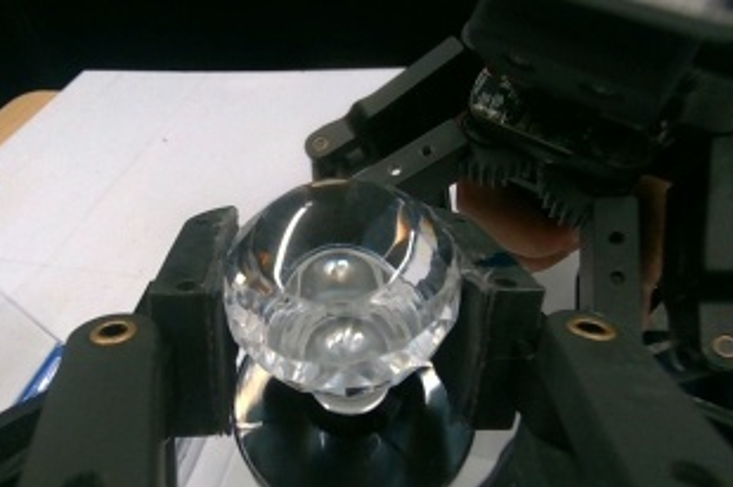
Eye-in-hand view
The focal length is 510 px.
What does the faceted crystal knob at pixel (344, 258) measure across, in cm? Around 4.0 cm
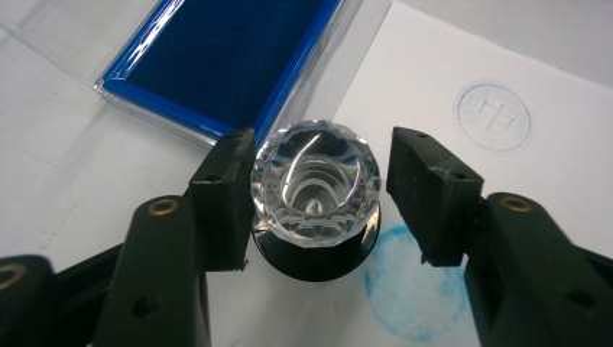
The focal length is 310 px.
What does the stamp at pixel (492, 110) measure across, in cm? Around 3.9 cm
